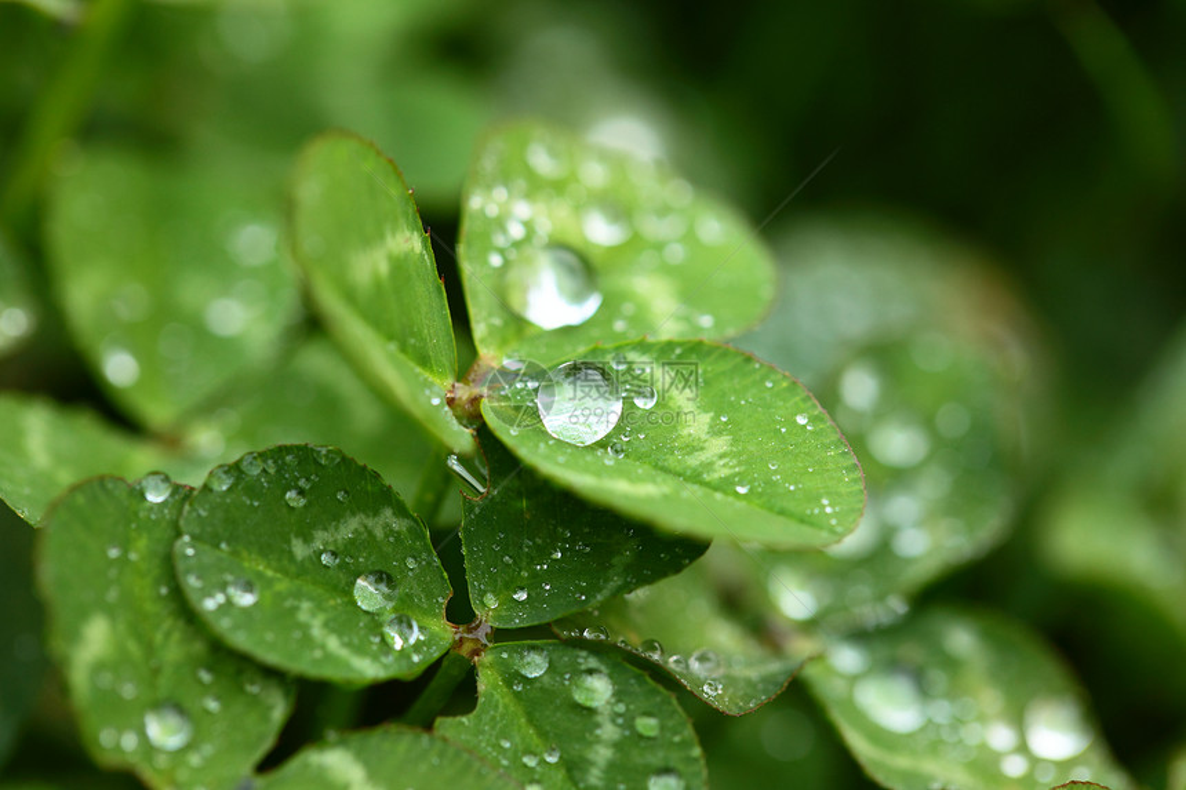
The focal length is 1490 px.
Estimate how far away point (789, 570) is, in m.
0.074
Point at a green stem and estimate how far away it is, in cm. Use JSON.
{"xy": [437, 690], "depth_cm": 5.7}
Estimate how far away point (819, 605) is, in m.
0.073
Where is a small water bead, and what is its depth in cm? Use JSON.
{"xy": [552, 288], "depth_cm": 6.6}
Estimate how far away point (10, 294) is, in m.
0.076
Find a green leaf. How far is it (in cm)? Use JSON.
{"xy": [686, 443], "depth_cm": 5.6}
